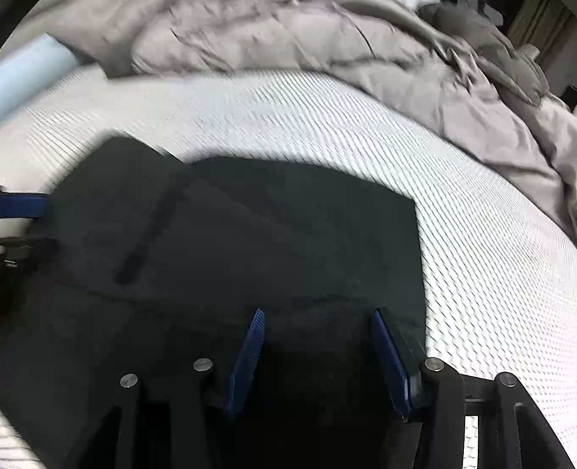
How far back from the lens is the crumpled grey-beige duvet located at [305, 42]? 0.425 m
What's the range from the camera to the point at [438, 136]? 0.389 m
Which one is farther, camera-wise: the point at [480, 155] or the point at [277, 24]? the point at [277, 24]
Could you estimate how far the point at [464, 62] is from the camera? 0.365 m
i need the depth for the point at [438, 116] 0.379 m
